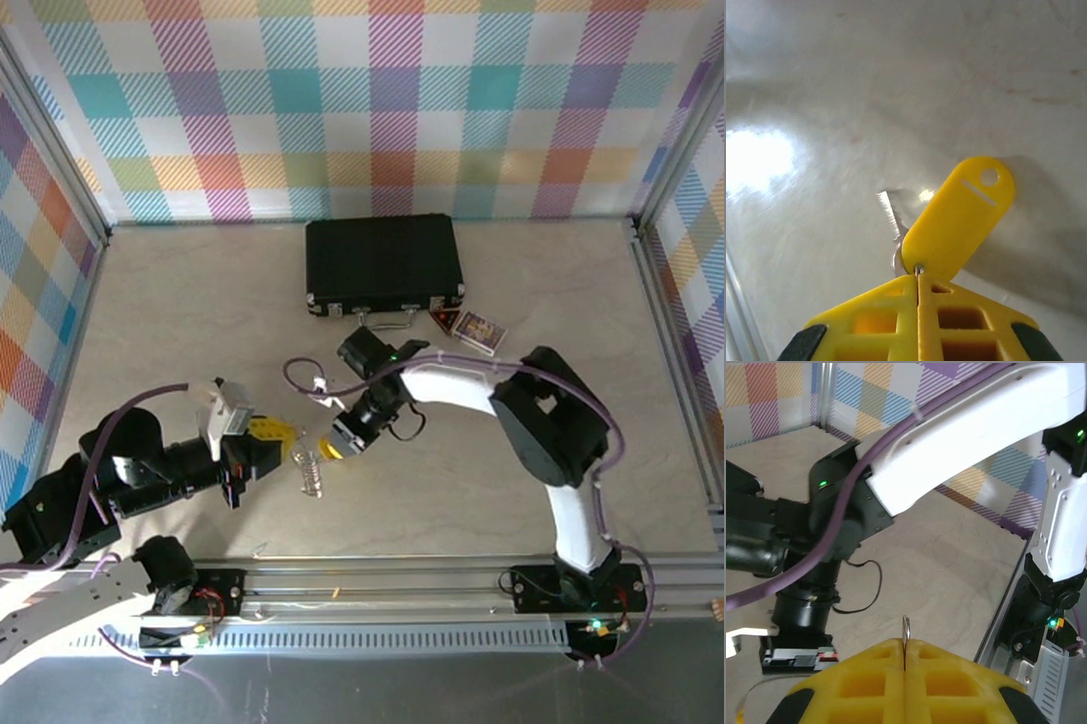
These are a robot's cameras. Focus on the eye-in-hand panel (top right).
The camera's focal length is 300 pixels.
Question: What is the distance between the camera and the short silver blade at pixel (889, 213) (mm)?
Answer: 125

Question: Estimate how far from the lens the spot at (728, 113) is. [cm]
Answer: 19.7

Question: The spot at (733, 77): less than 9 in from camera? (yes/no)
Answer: yes

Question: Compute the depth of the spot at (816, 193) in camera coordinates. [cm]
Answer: 15.2

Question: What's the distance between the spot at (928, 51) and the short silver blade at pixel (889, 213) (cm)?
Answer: 6.5

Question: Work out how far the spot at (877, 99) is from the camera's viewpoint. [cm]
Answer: 12.2

